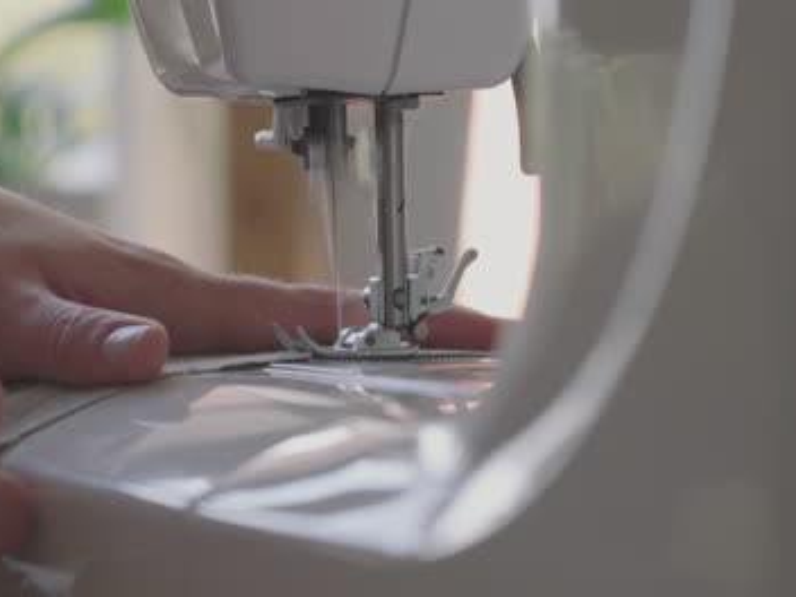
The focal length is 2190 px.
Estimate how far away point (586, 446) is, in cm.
31.1
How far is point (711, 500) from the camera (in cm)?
30.4
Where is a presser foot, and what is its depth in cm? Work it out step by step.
Location: (351, 344)
Edge pixels: (277, 338), (419, 347)
Size in pixels = sqrt((419 - 277)^2 + (347 - 338)^2) = 142 px
Real size ≈ 3.2 cm
Distance from the camera = focal length * real size / size in pixels = 2190 * 3.2 / 142 = 49.4 cm
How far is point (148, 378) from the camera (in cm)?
44.3
